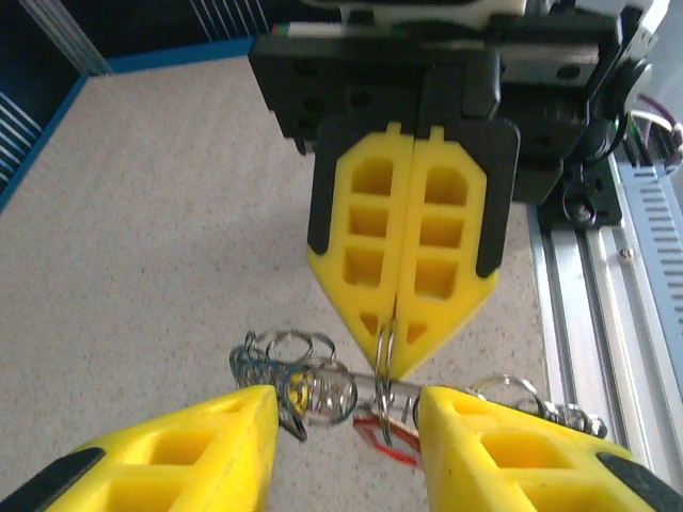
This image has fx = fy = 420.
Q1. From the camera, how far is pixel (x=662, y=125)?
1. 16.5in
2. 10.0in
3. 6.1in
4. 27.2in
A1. 1

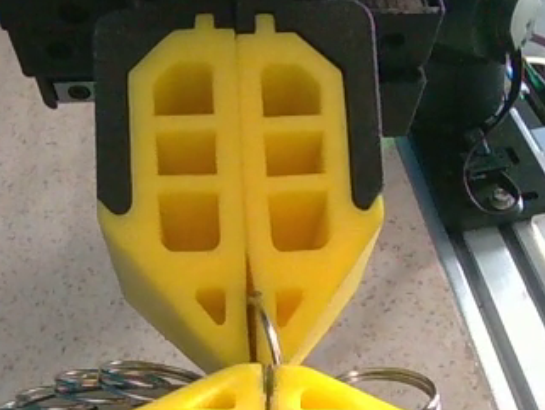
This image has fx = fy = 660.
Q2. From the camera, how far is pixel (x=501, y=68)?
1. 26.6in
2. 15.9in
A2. 2

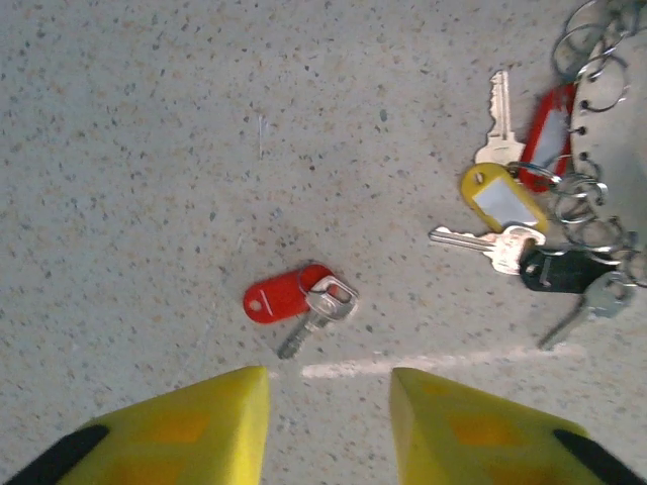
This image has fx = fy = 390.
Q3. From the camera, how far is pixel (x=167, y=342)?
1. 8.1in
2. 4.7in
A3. 1

